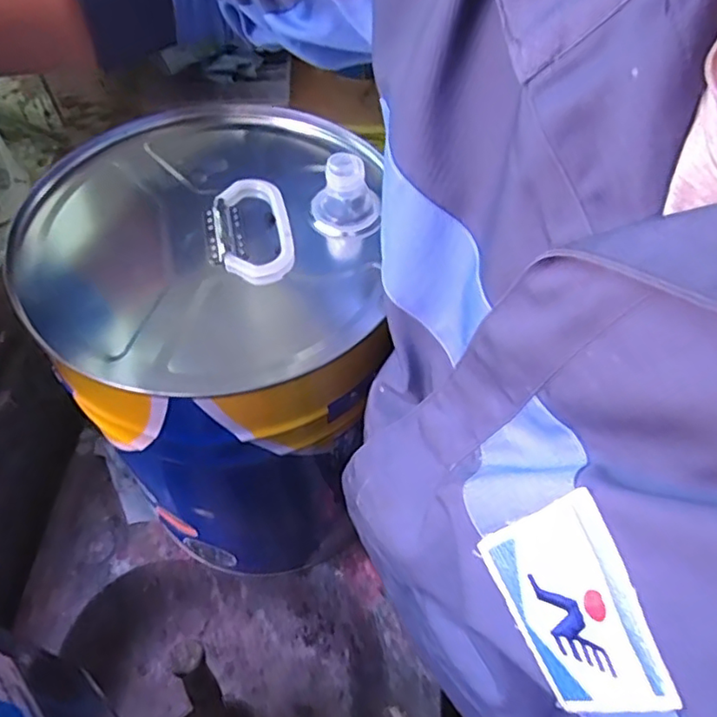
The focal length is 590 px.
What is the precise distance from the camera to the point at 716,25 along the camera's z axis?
0.152 m

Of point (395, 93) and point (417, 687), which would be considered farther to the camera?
point (417, 687)

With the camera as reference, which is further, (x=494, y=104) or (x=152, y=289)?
(x=152, y=289)

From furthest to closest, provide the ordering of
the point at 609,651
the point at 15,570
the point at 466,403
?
the point at 15,570
the point at 466,403
the point at 609,651

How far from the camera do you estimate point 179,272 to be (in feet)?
1.204

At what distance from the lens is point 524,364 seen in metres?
0.221

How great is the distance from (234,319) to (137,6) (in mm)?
188

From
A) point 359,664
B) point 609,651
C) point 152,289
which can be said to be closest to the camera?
point 609,651

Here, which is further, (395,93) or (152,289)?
(152,289)

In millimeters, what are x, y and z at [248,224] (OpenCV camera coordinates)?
(-72, -88, 389)

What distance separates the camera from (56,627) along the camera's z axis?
0.540 m

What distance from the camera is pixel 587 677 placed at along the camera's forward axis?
0.626 ft

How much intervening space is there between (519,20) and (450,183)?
0.264ft

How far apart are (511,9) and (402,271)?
0.414 feet

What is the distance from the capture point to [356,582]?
58.0cm

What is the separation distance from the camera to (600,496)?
0.604 ft

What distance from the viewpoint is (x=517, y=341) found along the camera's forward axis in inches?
8.67

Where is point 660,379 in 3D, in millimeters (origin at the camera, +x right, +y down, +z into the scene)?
(86, 6, 170)

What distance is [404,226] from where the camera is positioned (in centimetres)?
27.3

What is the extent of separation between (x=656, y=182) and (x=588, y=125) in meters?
0.026

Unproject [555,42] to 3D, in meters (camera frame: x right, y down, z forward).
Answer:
(0.057, -0.092, 0.173)

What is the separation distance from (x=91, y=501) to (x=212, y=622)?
7.56 inches

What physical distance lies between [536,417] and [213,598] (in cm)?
55.1
